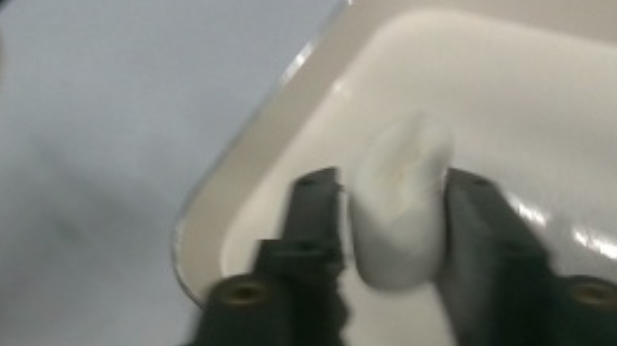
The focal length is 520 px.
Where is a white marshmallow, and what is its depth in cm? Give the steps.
Pixel: (397, 188)
Opposite edges: (349, 197), (441, 204)
Size in the image = √((441 - 349)² + (204 - 197)²) = 92 px
Actual size ≈ 1.8 cm
Distance from the camera = focal length × actual size / size in the image = 520 × 1.8 / 92 = 10.2 cm
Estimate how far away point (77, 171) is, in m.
0.25
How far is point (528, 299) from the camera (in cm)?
7.4
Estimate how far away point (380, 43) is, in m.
0.21
